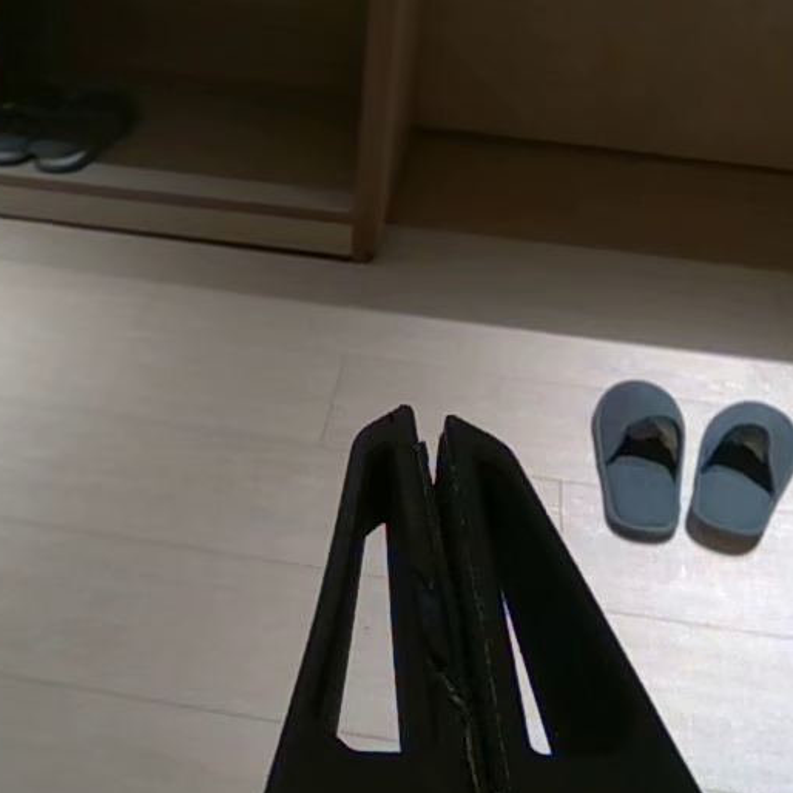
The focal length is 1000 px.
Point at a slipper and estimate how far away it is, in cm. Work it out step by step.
Location: (639, 426)
Endpoints: (597, 461), (681, 461)
Size in pixels = 681 - 597 = 84 px
True size ≈ 9.6 cm
Depth = focal length × true size / size in pixels = 1000 × 9.6 / 84 = 114.3 cm
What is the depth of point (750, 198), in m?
1.749
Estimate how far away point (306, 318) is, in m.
1.391
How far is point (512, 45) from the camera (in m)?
1.791
